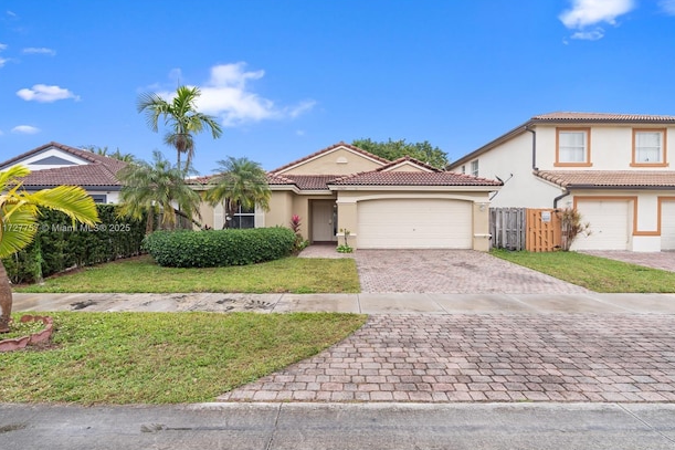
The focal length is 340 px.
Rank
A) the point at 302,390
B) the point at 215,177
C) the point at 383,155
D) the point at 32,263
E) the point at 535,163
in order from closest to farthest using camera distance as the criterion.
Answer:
the point at 302,390
the point at 32,263
the point at 215,177
the point at 535,163
the point at 383,155

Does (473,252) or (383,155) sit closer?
(473,252)

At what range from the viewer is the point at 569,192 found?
15044 millimetres

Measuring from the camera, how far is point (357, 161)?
2137 cm

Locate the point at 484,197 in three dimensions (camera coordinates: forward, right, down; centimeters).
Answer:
(1501, 648, -122)

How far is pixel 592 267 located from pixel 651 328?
21.0 ft

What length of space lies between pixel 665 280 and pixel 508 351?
7.55m

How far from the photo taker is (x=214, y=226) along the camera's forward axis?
16.2 m

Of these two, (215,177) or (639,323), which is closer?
(639,323)

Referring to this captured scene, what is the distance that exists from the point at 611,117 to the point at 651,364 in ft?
57.6

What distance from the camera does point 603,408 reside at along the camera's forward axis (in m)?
3.18

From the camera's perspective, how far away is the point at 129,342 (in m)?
4.70

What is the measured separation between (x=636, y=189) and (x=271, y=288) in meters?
16.6

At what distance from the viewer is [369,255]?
1353 centimetres

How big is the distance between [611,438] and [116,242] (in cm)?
1407

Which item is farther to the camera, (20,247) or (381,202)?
(381,202)

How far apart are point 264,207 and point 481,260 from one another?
853 cm

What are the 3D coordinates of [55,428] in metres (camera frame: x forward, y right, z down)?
(2.89, -2.36, 1.71)

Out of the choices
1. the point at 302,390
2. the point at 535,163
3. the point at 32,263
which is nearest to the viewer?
the point at 302,390

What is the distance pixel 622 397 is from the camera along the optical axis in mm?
3375

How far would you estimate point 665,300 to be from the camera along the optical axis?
22.9 ft

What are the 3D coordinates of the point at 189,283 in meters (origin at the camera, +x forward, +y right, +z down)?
(8.59, -3.69, 1.46)

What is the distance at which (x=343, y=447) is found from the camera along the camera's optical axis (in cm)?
264
